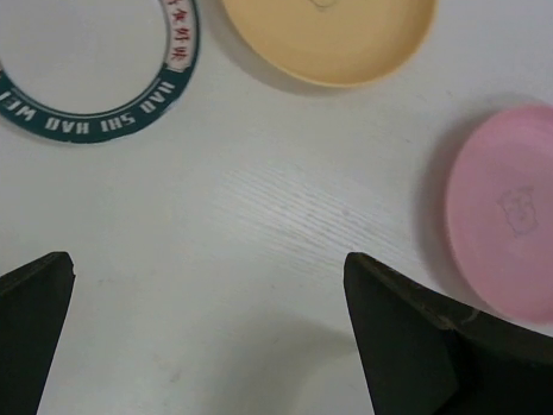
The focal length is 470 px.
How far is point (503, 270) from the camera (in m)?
0.42
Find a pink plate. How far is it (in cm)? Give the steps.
Location: (529, 188)
Edges: (528, 106), (528, 320)
Apparent size = 320 - 106 = 214 px
Actual size: about 19.4 cm
Distance = focal length * actual size / apparent size = 470 * 19.4 / 214 = 42.6 cm
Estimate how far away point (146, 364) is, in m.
0.36
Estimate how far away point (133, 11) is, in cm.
36.5
